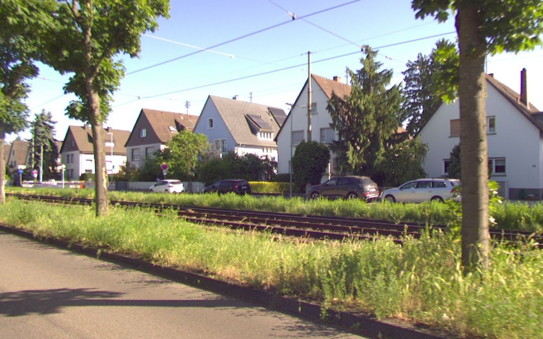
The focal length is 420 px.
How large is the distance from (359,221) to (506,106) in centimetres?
1877

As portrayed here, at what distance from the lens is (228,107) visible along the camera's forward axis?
5123 centimetres

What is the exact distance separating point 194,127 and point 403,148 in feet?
142

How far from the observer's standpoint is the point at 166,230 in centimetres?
955

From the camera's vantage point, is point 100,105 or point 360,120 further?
point 360,120

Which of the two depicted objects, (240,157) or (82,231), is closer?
(82,231)

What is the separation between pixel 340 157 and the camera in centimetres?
2919

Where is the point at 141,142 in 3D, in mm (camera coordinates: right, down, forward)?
(-18613, -3789, 61743)

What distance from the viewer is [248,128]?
50480 mm

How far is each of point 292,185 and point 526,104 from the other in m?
19.3

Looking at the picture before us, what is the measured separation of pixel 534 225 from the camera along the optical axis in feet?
35.9

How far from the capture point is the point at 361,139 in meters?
30.4

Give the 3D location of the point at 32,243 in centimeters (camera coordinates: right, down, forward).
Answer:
(-564, 172, 1034)

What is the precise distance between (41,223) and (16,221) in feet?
3.69

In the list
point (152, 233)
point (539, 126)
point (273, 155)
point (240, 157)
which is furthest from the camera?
point (273, 155)

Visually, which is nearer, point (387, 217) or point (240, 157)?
point (387, 217)

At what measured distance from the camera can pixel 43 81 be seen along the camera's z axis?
19.0m

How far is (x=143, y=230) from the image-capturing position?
8973 mm

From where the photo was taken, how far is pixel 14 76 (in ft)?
63.8

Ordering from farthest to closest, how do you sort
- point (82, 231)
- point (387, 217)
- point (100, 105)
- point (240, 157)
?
point (240, 157) → point (387, 217) → point (100, 105) → point (82, 231)

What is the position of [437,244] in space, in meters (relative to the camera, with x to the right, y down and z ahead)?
(3.97, 1.75, 9.61)

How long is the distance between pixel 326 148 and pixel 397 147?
6482 mm

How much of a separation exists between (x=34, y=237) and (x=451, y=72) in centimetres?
1008
